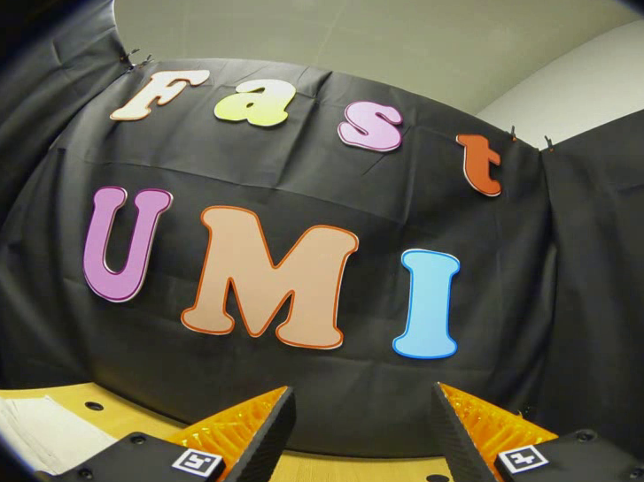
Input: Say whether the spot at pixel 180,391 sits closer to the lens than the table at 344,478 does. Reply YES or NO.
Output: NO.
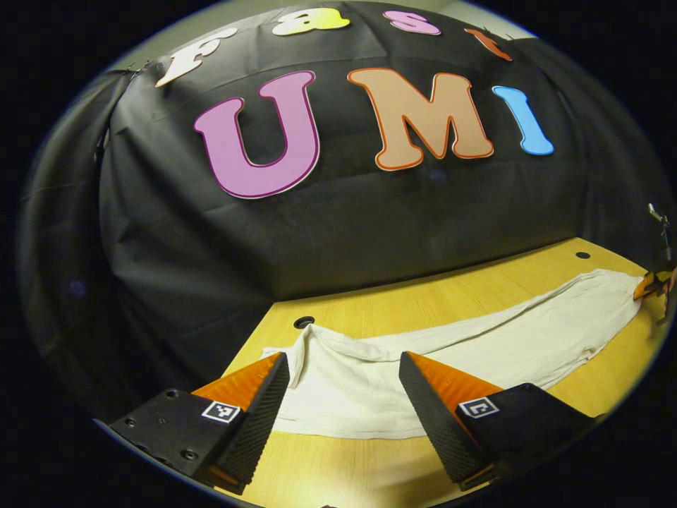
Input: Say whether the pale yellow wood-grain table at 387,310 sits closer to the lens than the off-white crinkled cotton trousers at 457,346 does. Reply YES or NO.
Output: NO.
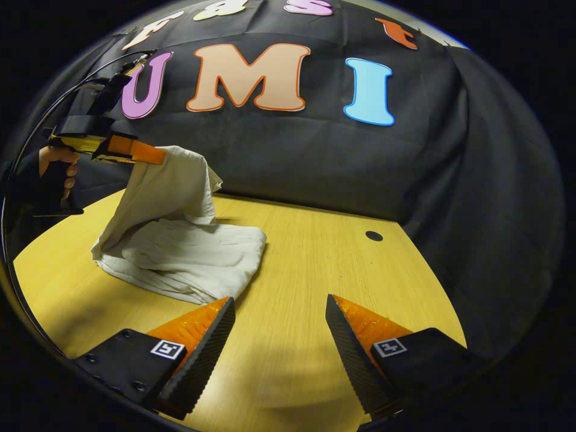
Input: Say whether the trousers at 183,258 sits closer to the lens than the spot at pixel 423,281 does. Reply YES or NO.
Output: YES.
